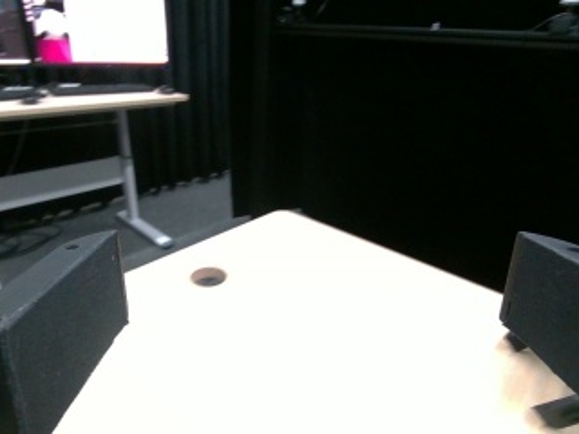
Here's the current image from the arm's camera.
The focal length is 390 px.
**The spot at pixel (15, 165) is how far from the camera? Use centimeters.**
182.1 centimeters

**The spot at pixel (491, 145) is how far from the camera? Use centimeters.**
120.9 centimeters

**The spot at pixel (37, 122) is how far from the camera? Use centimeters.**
181.8 centimeters

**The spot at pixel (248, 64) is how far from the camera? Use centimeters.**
161.8 centimeters

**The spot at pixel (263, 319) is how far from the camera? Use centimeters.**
45.9 centimeters

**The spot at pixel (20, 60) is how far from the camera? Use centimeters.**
156.0 centimeters

